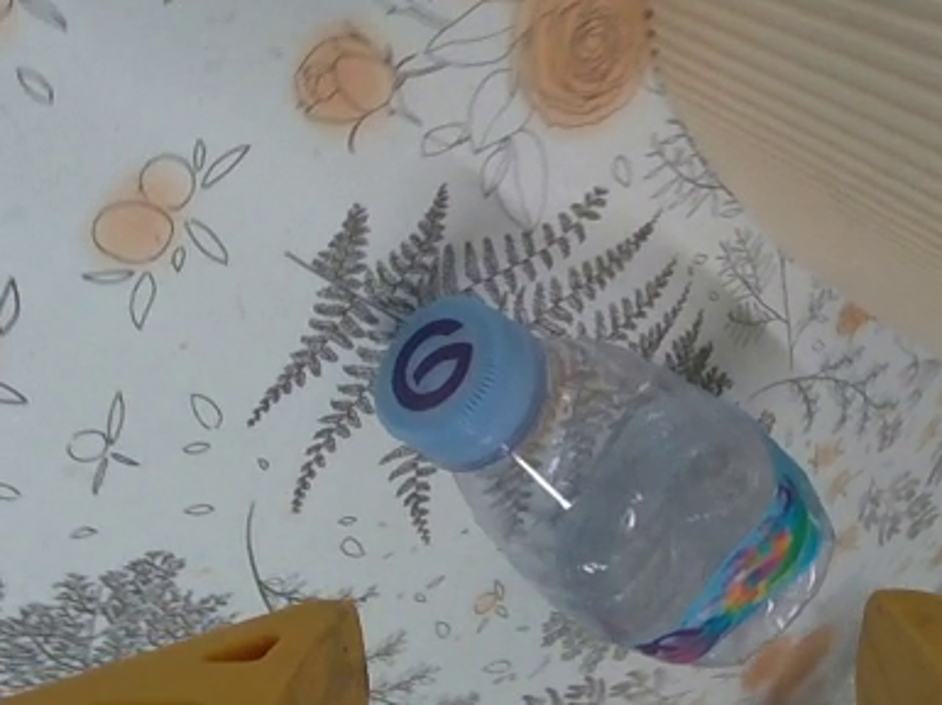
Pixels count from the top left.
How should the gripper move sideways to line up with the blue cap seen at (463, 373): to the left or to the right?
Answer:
left
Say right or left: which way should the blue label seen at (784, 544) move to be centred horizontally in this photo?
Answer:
left
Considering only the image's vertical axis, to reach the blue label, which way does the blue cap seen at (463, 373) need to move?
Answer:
down
